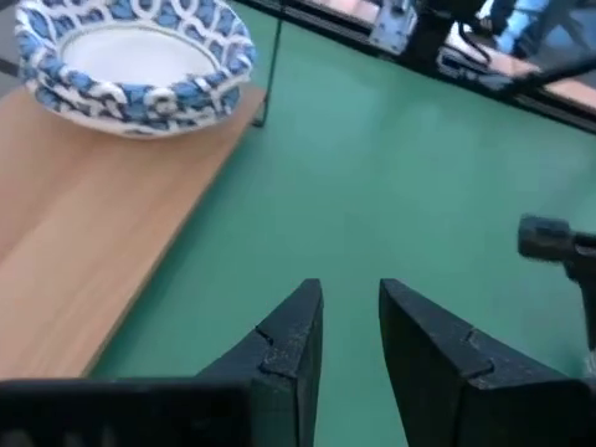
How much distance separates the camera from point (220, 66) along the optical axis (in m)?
0.402

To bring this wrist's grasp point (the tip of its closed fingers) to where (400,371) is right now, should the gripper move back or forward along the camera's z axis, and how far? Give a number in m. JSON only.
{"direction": "back", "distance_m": 0.022}

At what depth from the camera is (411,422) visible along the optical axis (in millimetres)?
82

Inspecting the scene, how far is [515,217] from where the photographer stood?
0.489 m

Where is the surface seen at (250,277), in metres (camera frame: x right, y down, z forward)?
(-0.042, 0.049, 0.362)

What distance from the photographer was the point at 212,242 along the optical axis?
0.378 metres

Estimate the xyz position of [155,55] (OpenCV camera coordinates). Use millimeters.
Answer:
(-145, -172, 416)

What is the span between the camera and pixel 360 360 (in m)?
0.330

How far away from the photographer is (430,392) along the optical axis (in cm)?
7.1

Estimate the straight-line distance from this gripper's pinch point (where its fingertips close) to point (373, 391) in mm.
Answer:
238

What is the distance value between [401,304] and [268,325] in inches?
1.18

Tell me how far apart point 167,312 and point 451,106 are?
0.519 m

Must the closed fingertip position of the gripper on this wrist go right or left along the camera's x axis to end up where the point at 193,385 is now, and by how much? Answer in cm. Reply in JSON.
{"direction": "left", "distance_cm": 2.4}

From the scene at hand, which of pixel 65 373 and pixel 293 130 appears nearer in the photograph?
pixel 65 373

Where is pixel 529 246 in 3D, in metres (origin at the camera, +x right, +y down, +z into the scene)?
(0.174, 0.017, 0.293)

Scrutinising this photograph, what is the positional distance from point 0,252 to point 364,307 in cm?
28.6

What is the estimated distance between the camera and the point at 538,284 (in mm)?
429

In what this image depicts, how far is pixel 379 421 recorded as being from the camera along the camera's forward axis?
300 mm

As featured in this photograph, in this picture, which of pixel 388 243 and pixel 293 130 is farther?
pixel 293 130

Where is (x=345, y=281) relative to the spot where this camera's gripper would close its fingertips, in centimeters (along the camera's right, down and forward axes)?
(3.1, 3.4, 27.0)

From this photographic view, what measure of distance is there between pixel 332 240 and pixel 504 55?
1.895ft

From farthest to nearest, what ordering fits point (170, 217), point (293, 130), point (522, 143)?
point (522, 143) > point (293, 130) > point (170, 217)

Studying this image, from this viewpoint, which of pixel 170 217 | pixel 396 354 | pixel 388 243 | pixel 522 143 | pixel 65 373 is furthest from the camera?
pixel 522 143

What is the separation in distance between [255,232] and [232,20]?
211mm

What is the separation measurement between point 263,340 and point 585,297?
0.314 meters

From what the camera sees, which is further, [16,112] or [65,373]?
[16,112]

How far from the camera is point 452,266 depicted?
42.0 cm
